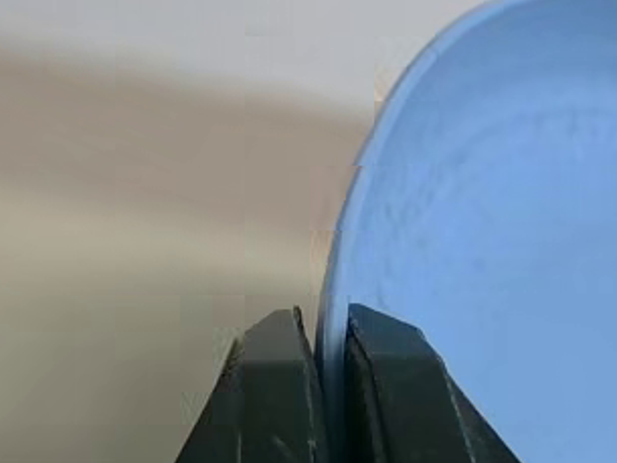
**Compute the depth of the spot at (x=605, y=195) in camera coordinates.
[a] 164 millimeters
[b] 116 millimeters
[c] 59 millimeters
[d] 83 millimeters**
a

**Determine whether the spot at (x=348, y=441) is located at a distance greater than 160 millimeters from the camera.
[a] Yes
[b] No**
b

**Please verify whether the lens is less than 200 millimeters from the spot at (x=413, y=310).
[a] Yes
[b] No**
a

**From the camera, how far is the spot at (x=557, y=89)?
[a] 162 millimeters
[b] 336 millimeters
[c] 78 millimeters
[d] 38 millimeters**
a

**When you look at this picture and think about how far things are from the camera, which would you say is nearer, the spot at (x=518, y=346) or the spot at (x=379, y=318)?
[a] the spot at (x=379, y=318)
[b] the spot at (x=518, y=346)**
a

